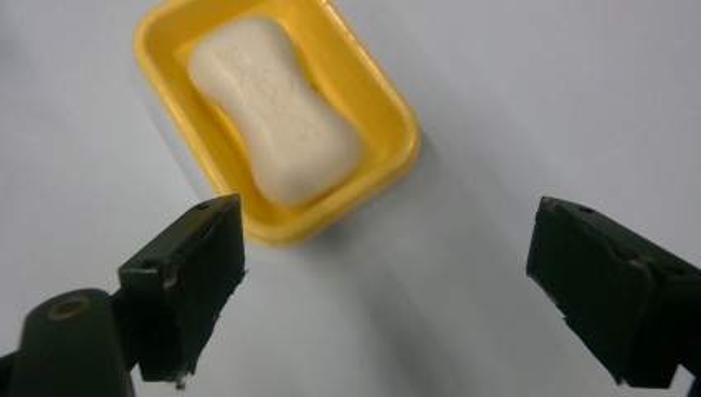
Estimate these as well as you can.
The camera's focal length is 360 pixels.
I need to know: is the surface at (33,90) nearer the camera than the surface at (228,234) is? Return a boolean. False
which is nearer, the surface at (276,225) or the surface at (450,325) surface at (276,225)
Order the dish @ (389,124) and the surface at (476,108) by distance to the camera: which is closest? dish @ (389,124)
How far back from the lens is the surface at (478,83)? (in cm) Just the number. 20.8
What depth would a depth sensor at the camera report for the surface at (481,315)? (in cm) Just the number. 18.3
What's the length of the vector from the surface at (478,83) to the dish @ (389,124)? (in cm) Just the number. 7.4
